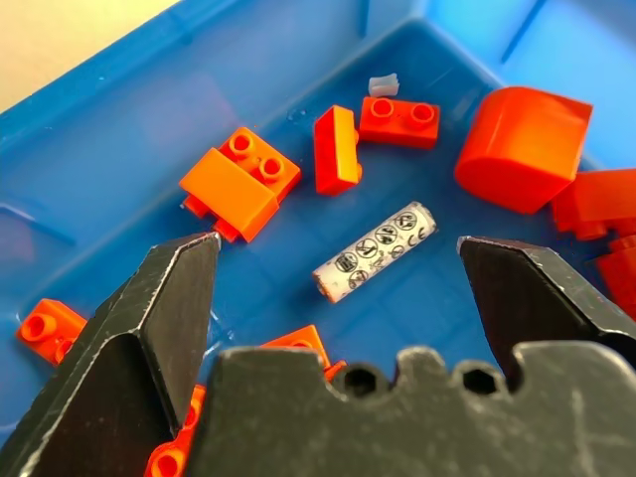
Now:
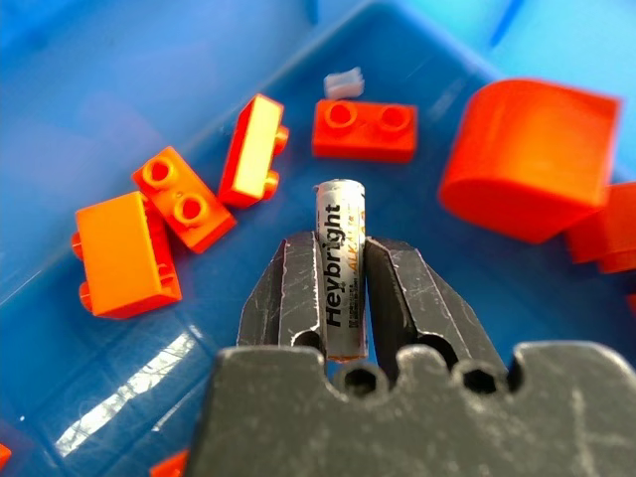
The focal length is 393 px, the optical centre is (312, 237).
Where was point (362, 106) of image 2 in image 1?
[398, 103]
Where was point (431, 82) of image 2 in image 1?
[451, 86]
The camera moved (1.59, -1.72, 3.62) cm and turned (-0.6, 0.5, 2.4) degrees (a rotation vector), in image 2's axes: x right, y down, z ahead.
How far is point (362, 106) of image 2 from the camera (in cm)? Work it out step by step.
Same point in image 1: (398, 103)
Lens distortion: small
Corrected for the turn = (398, 103) rotated by (0.6, -0.5, -2.4) degrees = (389, 95)
Shift in x = 389 - 362 = 27 px
Pixels from centre = 389 - 312 = 77 px
Depth = (focal length * move right - pixels from centre * move ahead) / shift = (393 * 1.59 - 77 * 3.62) / 27 = (624.87 - 278.74) / 27 = 346.13 / 27 = 12.8 cm
